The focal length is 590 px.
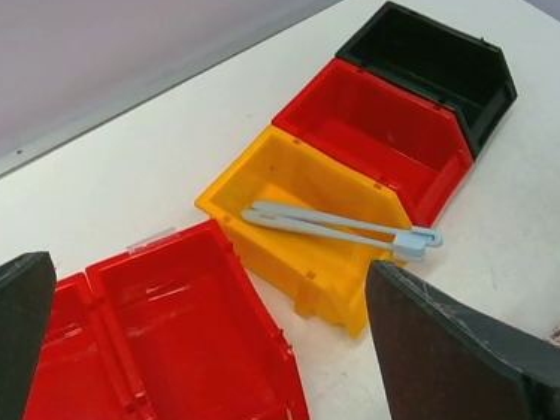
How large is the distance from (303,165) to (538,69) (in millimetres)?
377

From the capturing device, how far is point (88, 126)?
0.67m

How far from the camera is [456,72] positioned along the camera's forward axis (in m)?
0.70

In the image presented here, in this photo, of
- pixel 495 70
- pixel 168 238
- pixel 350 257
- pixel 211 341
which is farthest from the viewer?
pixel 495 70

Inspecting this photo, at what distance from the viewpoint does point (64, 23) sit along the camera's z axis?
0.58 m

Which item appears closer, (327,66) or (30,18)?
(30,18)

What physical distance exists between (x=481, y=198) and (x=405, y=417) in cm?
55.7

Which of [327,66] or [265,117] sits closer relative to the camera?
[327,66]

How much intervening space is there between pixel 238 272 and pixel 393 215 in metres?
0.16

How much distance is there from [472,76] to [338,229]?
26.1cm

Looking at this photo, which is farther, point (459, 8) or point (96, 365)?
point (459, 8)

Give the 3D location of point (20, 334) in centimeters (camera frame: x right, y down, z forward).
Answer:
(-5.7, 2.7, 12.4)

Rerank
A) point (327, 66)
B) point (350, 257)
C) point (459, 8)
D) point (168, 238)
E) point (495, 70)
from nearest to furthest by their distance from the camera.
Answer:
point (168, 238)
point (350, 257)
point (327, 66)
point (495, 70)
point (459, 8)

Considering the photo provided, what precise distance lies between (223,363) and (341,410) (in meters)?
0.11

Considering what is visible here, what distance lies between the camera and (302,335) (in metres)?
0.54

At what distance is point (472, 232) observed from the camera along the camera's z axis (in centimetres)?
61.7

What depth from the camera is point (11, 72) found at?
0.58 metres

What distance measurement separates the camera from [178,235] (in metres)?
0.50

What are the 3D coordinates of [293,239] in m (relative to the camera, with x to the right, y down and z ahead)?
(0.012, 0.030, 0.591)

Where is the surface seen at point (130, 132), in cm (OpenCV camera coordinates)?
(-17.2, -8.9, 66.2)

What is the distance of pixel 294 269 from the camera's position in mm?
491

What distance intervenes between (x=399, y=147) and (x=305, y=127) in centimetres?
10.8

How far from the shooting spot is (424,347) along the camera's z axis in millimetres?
108
